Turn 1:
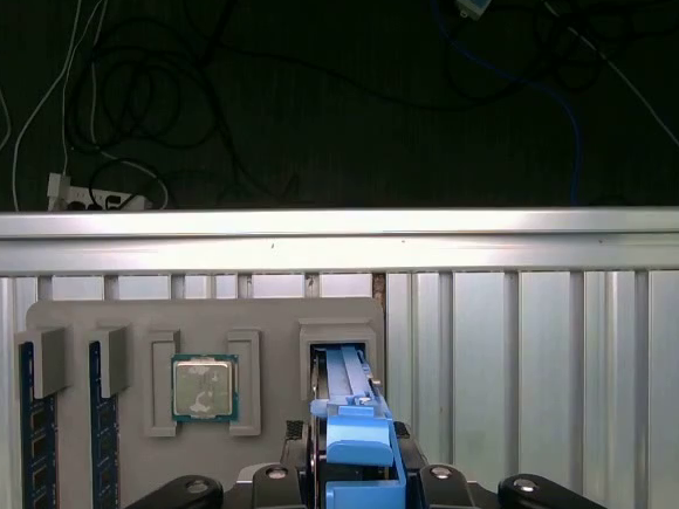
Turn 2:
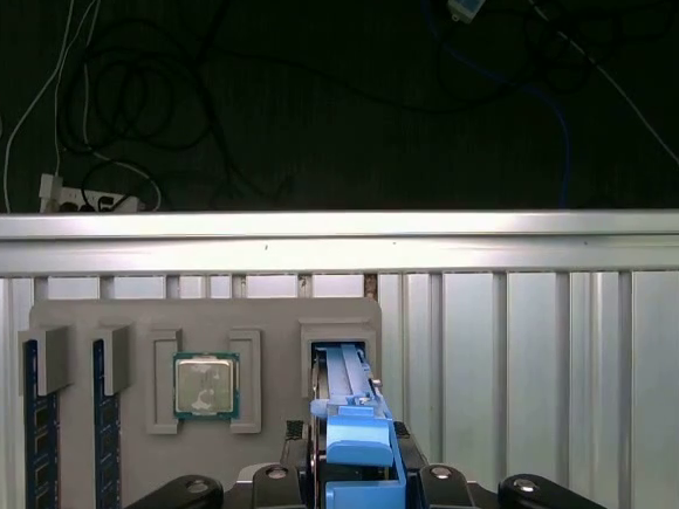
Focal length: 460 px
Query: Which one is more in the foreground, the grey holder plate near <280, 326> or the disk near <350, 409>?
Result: The disk
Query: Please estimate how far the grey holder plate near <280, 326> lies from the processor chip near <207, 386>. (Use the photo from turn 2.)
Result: 53 millimetres
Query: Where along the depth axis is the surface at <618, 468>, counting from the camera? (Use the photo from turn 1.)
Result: 280 millimetres
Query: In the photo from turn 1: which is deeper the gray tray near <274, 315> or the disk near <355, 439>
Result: The gray tray
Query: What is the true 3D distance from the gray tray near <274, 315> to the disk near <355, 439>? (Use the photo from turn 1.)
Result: 146 millimetres
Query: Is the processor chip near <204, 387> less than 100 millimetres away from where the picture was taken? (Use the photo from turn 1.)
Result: No
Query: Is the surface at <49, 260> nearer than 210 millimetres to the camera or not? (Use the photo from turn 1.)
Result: No
